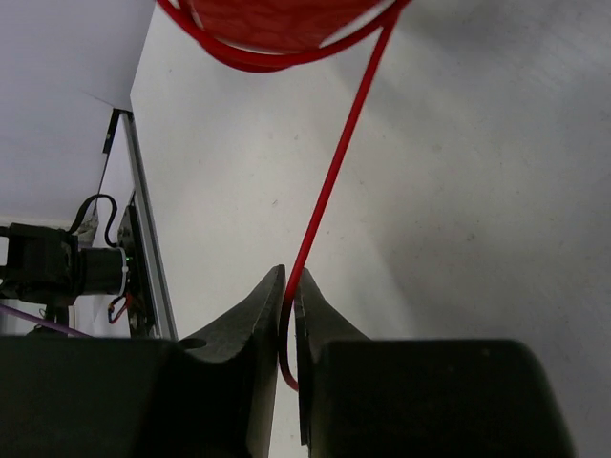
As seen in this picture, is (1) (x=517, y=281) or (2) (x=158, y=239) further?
(2) (x=158, y=239)

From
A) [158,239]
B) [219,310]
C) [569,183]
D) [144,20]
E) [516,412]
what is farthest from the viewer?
[144,20]

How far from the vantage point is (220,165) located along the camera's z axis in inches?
12.58

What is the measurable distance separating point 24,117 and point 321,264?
0.646 m

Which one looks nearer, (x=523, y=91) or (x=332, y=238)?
(x=523, y=91)

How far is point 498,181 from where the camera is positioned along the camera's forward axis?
13.5 cm

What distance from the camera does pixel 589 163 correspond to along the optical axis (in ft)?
0.372

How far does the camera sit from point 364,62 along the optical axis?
0.630 ft

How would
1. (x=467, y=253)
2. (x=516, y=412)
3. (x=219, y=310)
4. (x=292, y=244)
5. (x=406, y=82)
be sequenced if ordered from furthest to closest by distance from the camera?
(x=219, y=310), (x=292, y=244), (x=406, y=82), (x=467, y=253), (x=516, y=412)

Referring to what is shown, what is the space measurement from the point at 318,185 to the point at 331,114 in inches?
1.58

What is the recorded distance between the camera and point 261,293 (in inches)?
4.47

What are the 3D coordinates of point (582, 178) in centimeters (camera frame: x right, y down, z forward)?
(8.6, -1.7, 11.4)

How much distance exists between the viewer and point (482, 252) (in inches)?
5.43

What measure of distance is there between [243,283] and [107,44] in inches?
20.28

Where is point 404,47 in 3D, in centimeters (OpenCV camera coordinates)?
(4.6, -8.7, 17.3)

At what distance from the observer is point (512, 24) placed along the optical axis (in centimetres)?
13.4

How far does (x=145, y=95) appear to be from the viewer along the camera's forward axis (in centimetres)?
52.9

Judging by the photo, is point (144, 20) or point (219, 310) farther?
point (144, 20)

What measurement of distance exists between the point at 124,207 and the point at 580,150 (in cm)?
58.9

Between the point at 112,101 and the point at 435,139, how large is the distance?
0.651 meters

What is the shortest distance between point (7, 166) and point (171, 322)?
509 mm

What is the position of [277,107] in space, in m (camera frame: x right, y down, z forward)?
(-0.019, -0.087, 0.254)

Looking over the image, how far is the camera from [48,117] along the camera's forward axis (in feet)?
2.027
